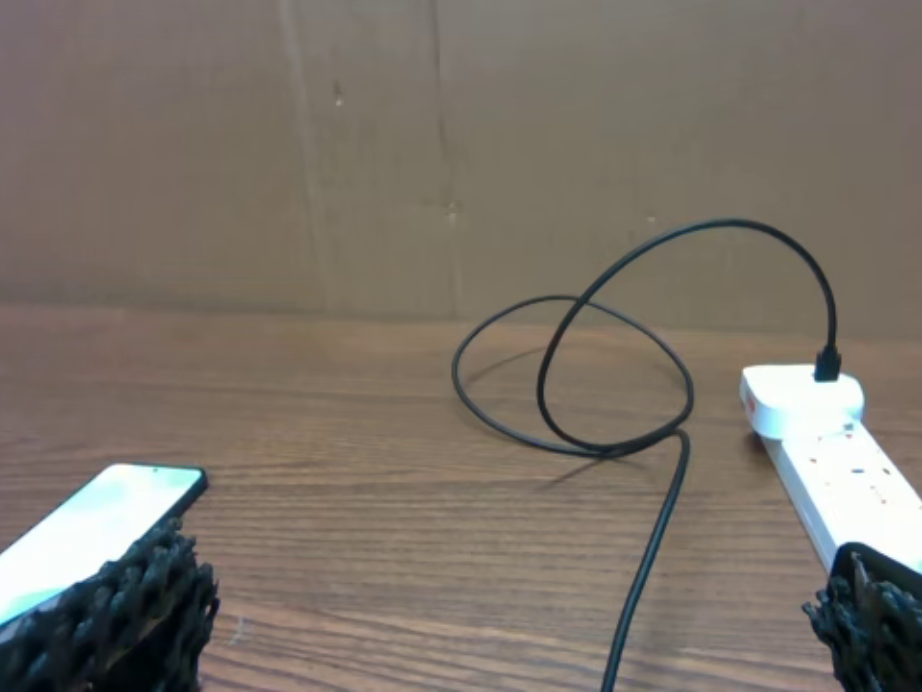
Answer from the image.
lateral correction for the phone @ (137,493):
left
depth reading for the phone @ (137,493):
39.3 cm
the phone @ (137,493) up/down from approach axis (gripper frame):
down 17.9 cm
